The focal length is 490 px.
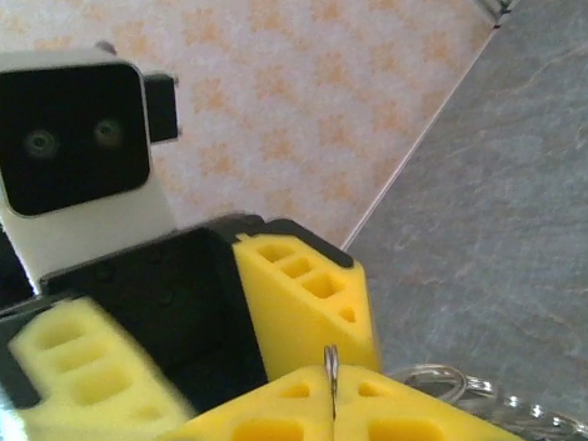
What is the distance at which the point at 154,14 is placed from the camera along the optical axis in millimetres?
668

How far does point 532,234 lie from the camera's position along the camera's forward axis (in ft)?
1.47

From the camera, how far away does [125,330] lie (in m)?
0.16

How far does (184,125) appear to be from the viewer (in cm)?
71.8

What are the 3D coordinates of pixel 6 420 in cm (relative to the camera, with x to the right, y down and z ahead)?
(-5.5, 3.8, 10.0)

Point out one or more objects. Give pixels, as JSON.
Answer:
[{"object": "chain", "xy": [559, 432]}]

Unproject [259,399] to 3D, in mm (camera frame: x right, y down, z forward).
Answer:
(-5, 28, 78)

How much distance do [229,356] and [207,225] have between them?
4.8 cm

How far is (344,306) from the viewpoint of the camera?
0.13 metres

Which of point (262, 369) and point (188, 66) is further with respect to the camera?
point (188, 66)

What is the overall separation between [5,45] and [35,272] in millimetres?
613

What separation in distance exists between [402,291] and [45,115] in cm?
48.4

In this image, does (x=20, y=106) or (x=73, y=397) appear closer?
(x=73, y=397)

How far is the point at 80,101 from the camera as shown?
14.1 cm

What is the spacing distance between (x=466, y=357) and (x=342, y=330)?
364mm

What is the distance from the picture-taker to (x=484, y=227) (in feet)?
1.66

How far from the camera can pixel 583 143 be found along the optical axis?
17.70 inches

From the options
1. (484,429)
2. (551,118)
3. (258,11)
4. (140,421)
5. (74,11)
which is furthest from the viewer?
(258,11)
